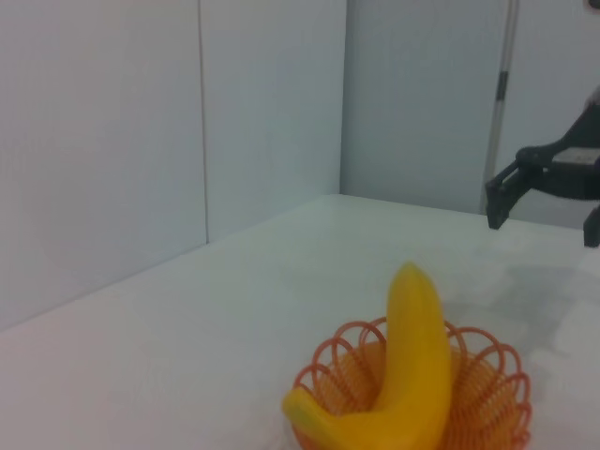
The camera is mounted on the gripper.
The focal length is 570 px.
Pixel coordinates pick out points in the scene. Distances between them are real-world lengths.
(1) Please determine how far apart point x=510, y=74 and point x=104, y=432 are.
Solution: 0.723 m
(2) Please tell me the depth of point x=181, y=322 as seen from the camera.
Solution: 0.501 m
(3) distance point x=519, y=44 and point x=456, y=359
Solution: 0.582 m
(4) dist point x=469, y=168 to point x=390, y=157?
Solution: 0.128 m
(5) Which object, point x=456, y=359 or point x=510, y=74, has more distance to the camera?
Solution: point x=510, y=74
